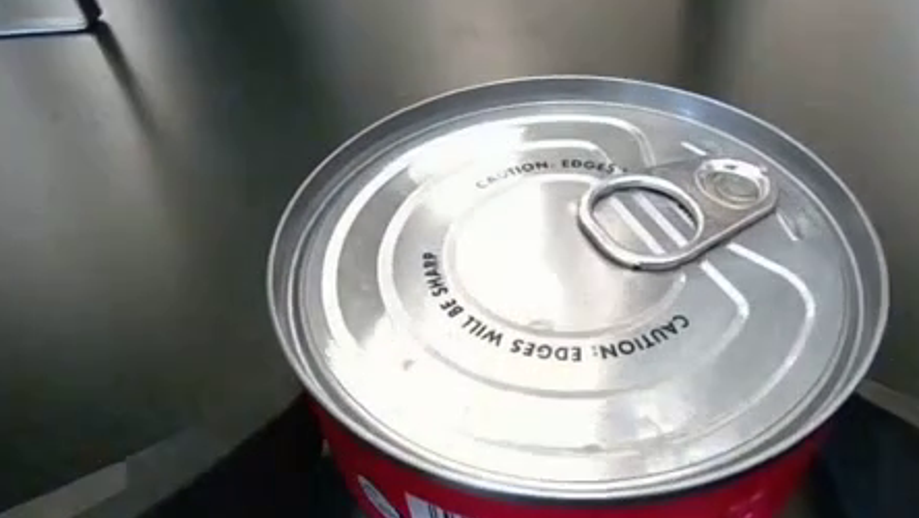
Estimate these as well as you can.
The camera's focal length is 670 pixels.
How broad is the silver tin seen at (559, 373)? around 8.2 centimetres
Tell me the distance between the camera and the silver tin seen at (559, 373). around 8.0 centimetres
